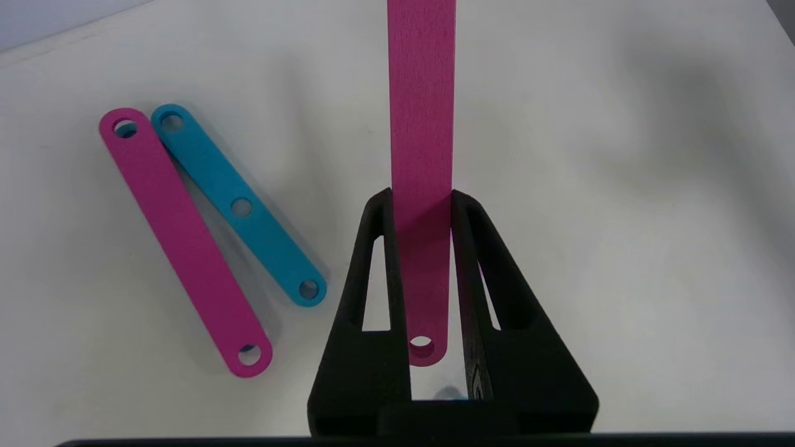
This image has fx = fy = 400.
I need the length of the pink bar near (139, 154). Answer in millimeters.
Approx. 132 mm.
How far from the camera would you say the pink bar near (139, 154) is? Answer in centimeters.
Approx. 17.5 cm.
